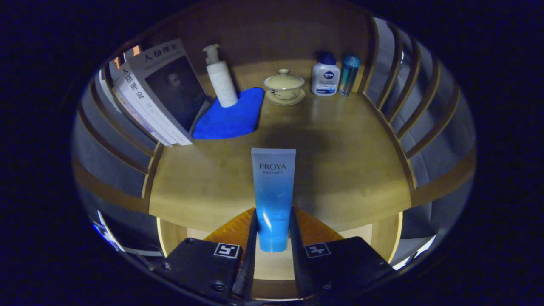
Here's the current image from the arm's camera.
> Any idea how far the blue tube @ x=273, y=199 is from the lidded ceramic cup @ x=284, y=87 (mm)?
about 218 mm
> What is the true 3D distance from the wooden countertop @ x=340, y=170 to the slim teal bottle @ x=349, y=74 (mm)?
about 251 mm
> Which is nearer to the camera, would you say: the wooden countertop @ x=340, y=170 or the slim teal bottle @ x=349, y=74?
the wooden countertop
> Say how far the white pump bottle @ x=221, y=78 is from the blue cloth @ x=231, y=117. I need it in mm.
about 100 mm
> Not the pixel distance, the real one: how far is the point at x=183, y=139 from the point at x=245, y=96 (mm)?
about 170 mm
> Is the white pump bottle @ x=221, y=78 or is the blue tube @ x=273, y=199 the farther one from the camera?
the white pump bottle
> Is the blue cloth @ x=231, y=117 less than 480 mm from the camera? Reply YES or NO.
YES
